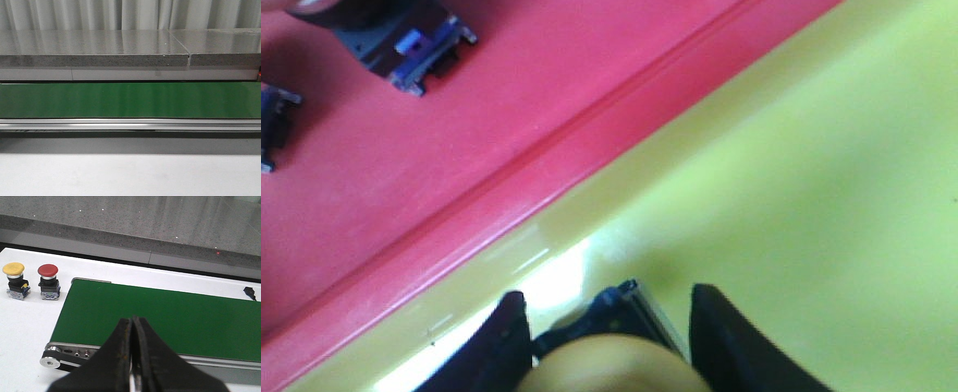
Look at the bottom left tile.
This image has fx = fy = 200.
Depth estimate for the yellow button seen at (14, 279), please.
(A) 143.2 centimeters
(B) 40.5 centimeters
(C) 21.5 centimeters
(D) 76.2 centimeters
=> B
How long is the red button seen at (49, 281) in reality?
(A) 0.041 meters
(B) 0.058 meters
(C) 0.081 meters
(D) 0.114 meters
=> C
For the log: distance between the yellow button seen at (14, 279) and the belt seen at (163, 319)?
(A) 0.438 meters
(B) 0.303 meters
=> B
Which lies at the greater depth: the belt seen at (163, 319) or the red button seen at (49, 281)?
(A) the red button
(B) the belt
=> A
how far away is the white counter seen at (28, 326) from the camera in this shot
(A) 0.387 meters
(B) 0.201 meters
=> A
